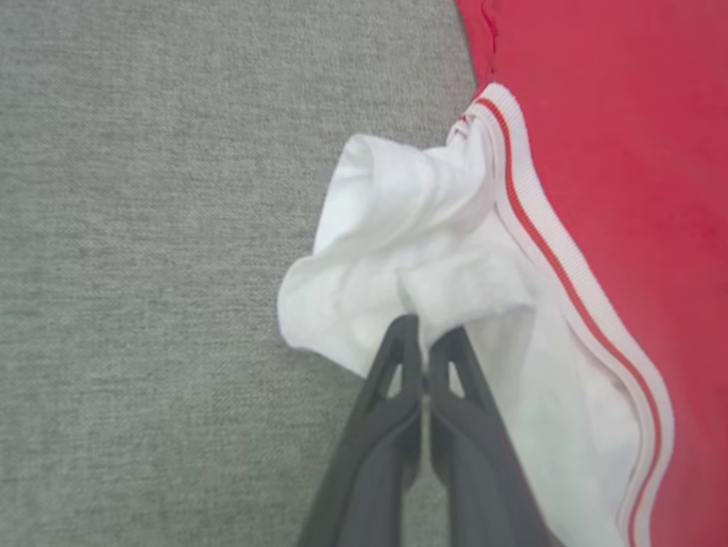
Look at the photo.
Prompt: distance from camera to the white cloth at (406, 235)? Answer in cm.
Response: roughly 14.1 cm

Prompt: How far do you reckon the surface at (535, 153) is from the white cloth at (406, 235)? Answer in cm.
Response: roughly 6.6 cm

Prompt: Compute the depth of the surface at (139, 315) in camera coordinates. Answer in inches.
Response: roughly 5.4 in

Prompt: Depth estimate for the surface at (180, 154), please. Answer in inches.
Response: roughly 6.0 in

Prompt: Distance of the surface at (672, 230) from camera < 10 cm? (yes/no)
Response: no

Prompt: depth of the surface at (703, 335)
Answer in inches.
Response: roughly 6.2 in

